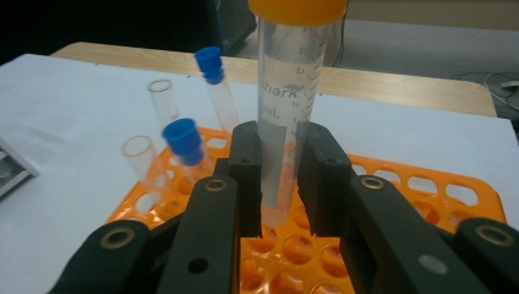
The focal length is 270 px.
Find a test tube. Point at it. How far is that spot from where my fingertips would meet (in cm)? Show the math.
Where the fingertips would meet: pixel (280, 162), depth ~ 11.2 cm
Test tube: pixel (180, 135), depth ~ 12.0 cm
Forward = object depth - fingertip depth = 12.0 - 11.2 = 0.8 cm
Right of the fingertips ~ -4.4 cm
Down from the fingertips ~ -1.2 cm
Distance = sqrt(forward**2 + right**2 + down**2) = sqrt(0.8**2 + (-4.4)**2 + (-1.2)**2) = 4.6 cm
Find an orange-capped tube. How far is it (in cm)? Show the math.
Pixel: (290, 12)
Edge pixels: (253, 12), (344, 12)
Size in the image = 344 - 253 = 91 px
Actual size ~ 2.0 cm
Distance = focal length * actual size / size in the image = 270 * 2.0 / 91 = 5.9 cm
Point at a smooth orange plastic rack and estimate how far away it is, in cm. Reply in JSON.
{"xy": [290, 263], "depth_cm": 15.1}
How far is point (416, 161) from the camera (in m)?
0.25
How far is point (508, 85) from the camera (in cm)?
134.4
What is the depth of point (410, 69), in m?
1.47
